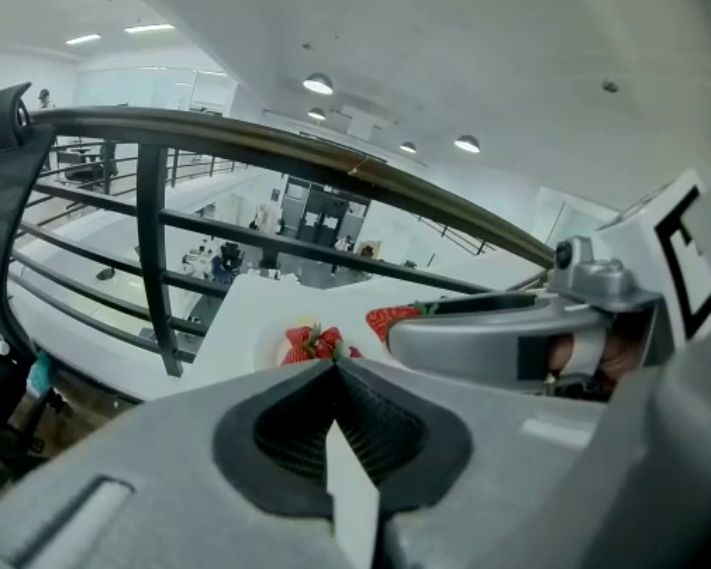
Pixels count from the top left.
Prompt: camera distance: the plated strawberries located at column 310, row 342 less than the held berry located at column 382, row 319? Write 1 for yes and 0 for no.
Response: 0

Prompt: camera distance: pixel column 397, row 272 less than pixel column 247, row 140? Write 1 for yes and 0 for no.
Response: 0

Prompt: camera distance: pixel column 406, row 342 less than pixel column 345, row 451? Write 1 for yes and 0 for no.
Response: 1

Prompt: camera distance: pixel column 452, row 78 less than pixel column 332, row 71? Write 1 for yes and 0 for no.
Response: 1

